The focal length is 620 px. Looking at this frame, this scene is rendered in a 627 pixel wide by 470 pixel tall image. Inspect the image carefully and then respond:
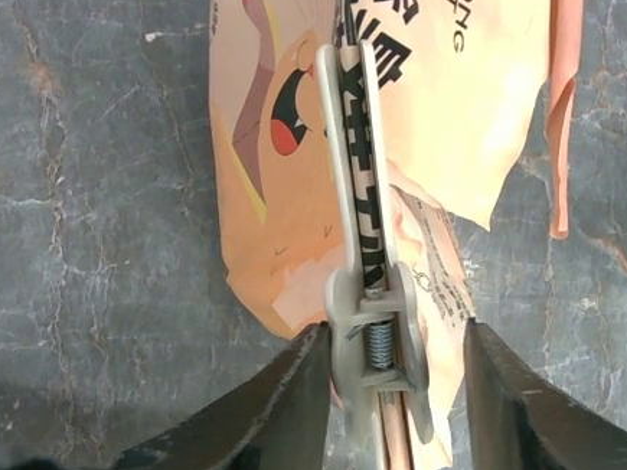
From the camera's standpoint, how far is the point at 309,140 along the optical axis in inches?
9.37

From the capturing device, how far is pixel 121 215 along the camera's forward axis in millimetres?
328

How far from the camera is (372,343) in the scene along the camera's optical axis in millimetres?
154

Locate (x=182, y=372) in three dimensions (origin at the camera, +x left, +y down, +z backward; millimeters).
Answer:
(65, 70, -324)

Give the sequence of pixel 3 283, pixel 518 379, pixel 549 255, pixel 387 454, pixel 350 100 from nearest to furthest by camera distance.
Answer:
pixel 518 379 → pixel 350 100 → pixel 387 454 → pixel 3 283 → pixel 549 255

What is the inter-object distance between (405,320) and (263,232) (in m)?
0.12

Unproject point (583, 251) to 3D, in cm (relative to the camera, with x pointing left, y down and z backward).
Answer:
(-16.0, 1.0, -35.0)

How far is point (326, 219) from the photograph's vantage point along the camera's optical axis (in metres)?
0.24

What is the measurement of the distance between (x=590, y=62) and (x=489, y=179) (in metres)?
0.19

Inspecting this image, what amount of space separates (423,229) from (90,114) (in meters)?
0.19

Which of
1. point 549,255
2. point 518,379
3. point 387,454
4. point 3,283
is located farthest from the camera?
point 549,255

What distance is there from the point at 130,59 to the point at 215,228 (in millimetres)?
95

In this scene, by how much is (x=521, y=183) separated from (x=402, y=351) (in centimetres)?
22.8

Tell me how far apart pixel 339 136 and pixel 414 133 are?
1.96 inches

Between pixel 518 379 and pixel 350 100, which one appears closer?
pixel 518 379

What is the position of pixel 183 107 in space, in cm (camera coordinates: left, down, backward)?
(6.5, -6.5, -33.6)

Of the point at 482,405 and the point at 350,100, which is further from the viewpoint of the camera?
the point at 350,100

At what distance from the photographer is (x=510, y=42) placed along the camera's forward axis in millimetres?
215

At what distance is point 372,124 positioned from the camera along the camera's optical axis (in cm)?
15.6

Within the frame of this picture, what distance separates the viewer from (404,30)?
0.17 meters

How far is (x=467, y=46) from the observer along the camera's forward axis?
206mm

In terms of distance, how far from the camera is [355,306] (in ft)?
0.51

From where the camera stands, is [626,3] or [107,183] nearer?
[107,183]
